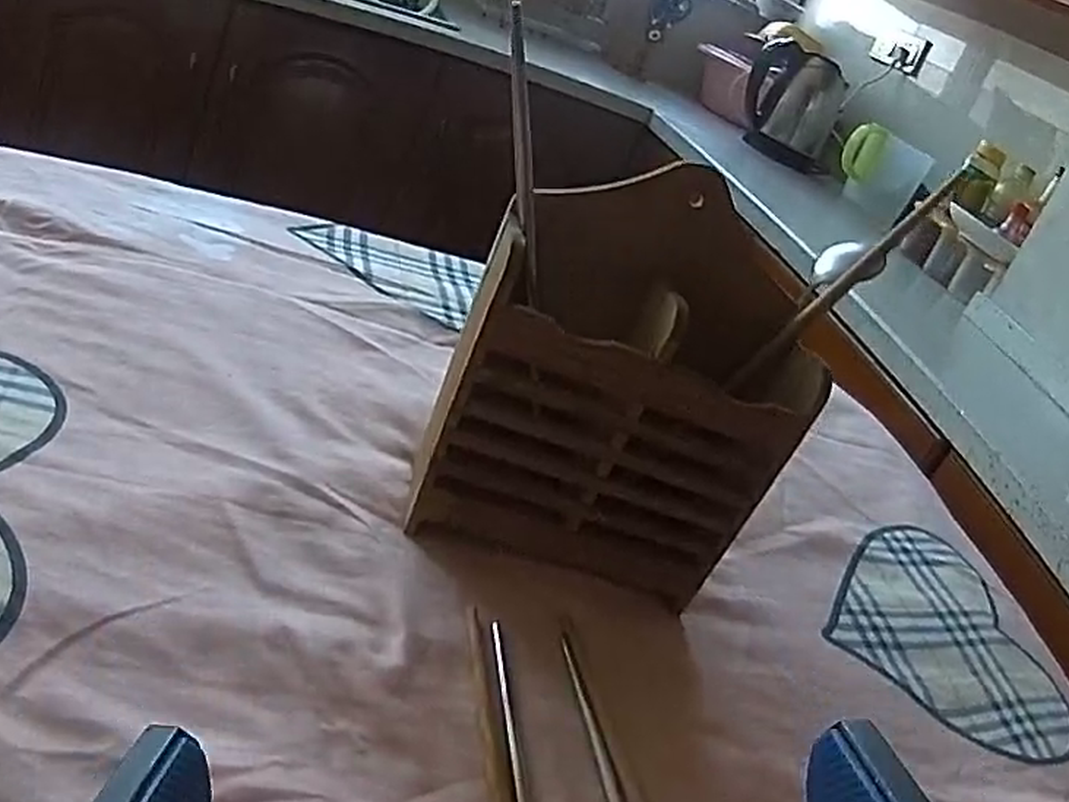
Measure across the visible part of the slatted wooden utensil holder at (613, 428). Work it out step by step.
Real size: about 20.8 cm
Edge pixels: (575, 570), (694, 161)
Size in pixels = sqrt((694 - 575)^2 + (570 - 161)^2) = 426 px
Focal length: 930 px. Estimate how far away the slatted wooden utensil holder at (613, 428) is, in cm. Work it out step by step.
Distance = focal length * real size / size in pixels = 930 * 20.8 / 426 = 45.4 cm
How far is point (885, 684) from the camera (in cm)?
46.8
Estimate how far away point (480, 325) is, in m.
0.397
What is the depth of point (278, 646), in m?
0.353
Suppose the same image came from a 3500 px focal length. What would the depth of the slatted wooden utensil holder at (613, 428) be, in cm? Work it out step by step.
Distance = focal length * real size / size in pixels = 3500 * 20.8 / 426 = 170.9 cm
